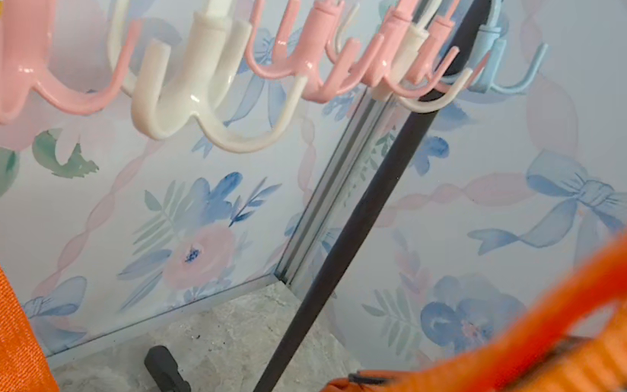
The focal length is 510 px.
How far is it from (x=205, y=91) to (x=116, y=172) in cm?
36.5

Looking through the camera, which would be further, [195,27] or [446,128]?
[446,128]

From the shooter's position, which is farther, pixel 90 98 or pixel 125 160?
pixel 125 160

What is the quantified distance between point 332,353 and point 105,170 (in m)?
0.489

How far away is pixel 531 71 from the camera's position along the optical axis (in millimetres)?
714

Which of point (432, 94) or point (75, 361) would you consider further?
point (75, 361)

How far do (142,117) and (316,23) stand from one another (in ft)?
0.322

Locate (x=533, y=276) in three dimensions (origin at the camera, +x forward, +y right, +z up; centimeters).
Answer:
(76.4, 26.4, -9.7)

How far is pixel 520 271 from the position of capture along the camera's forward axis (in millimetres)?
772

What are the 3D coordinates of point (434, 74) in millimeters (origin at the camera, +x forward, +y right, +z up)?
(364, 71, 73)

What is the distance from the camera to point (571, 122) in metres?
0.713

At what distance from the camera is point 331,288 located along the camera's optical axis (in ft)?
1.562

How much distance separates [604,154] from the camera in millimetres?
700

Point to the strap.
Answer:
[552, 329]

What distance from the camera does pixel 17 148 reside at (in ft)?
1.341

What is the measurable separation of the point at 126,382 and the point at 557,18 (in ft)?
2.171

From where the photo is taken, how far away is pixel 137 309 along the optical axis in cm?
70.2

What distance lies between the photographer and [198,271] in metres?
0.773
